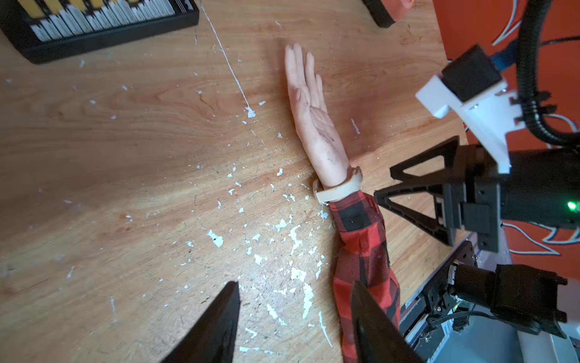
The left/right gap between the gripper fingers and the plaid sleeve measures 0.086m right.
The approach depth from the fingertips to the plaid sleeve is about 0.115m.
